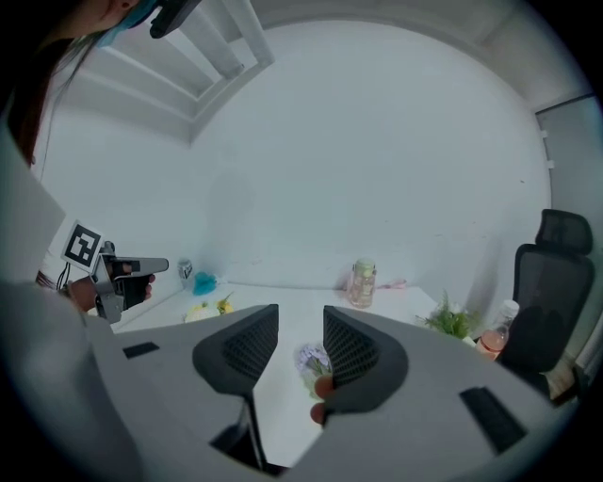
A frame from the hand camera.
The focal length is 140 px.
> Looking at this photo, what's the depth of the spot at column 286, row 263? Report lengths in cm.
65.6 cm
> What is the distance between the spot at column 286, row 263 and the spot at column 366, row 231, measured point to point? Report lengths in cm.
38.5 cm
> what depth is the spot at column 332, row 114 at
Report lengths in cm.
50.3 cm
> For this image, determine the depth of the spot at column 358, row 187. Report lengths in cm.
54.8 cm
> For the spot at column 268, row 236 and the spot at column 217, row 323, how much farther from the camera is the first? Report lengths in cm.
58.1 cm
